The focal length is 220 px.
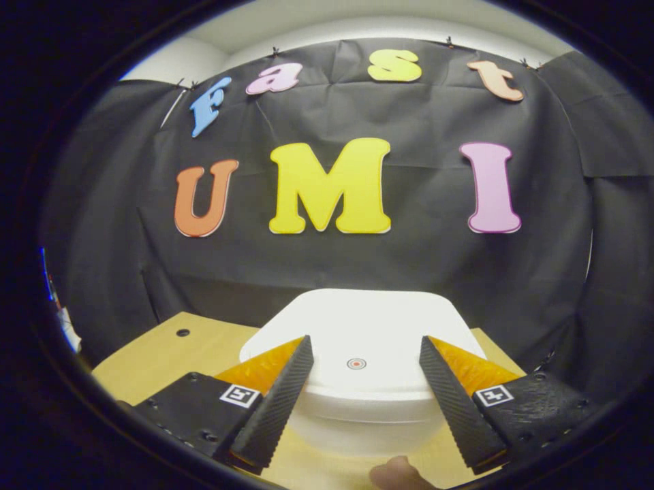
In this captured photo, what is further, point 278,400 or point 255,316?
point 255,316

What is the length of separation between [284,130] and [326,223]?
36.8 centimetres

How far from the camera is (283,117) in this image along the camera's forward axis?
0.583 meters

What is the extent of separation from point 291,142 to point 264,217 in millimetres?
264

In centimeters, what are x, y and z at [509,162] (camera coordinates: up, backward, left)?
(27.3, -40.4, -48.7)

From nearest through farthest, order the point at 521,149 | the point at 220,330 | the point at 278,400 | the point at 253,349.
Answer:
the point at 278,400
the point at 253,349
the point at 521,149
the point at 220,330

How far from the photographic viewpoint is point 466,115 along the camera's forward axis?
438 mm

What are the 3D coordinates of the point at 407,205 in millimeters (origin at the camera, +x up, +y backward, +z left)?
(116, -522, -203)

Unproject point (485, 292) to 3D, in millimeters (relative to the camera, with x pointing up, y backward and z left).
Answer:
(-159, -495, -453)

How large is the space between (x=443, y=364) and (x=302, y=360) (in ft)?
0.286

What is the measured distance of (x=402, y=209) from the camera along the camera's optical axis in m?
0.527

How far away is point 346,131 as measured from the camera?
54.0 centimetres

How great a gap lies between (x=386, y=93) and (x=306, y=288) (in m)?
0.722

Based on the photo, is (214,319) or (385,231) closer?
(385,231)

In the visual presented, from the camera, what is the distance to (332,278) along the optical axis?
591 mm

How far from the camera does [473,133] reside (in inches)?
17.32

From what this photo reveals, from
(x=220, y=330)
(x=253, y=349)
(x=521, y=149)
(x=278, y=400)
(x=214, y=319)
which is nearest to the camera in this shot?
(x=278, y=400)

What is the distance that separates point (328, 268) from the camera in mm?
592

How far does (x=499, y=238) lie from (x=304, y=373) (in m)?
0.595

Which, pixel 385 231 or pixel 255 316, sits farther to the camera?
pixel 255 316

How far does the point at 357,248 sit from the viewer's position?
0.568 metres

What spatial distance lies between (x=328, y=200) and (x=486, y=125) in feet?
1.790

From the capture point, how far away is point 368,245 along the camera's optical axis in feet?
1.837
